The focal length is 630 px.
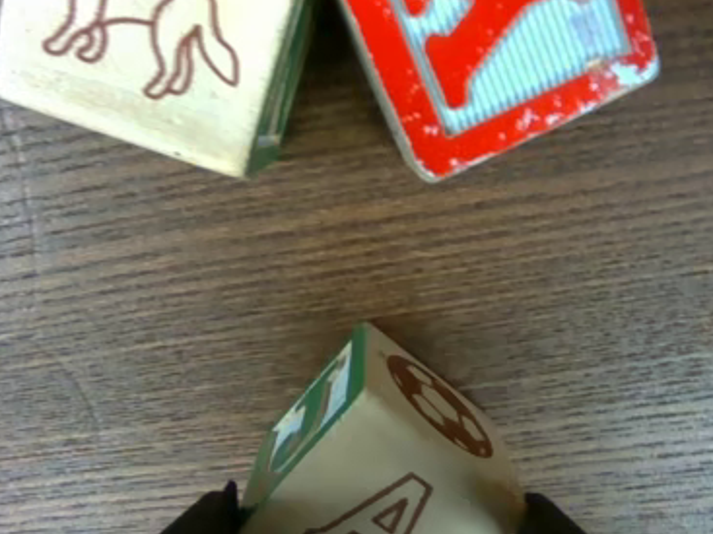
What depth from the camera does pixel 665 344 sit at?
4.31 inches

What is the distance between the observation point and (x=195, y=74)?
0.234 ft

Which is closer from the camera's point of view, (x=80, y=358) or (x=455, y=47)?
(x=455, y=47)

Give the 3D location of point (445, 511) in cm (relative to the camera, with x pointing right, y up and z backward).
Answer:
(1.3, -3.4, -8.7)

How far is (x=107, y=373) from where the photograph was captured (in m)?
0.112

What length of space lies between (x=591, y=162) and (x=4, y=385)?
108 mm

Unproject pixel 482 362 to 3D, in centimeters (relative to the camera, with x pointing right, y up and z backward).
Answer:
(2.2, -1.7, -11.1)

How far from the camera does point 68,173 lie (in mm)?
104

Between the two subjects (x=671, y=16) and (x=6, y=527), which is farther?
(x=6, y=527)

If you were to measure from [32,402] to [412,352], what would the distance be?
6.9 centimetres

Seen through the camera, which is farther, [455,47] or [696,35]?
[696,35]

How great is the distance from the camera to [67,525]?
4.70 inches

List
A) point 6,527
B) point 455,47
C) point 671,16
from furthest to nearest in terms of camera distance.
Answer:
point 6,527
point 671,16
point 455,47

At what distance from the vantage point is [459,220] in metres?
0.105

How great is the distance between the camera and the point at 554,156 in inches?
4.02

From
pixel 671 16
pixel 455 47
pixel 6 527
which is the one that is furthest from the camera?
pixel 6 527

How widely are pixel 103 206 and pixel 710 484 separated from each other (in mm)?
121

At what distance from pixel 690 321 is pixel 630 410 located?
19 millimetres

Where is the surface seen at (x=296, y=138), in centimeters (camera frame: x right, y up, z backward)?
(-0.9, 2.0, -10.2)

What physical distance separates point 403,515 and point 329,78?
0.218ft

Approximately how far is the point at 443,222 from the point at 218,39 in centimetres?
4.9

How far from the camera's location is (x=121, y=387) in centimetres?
11.2

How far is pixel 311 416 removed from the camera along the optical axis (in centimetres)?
9.6
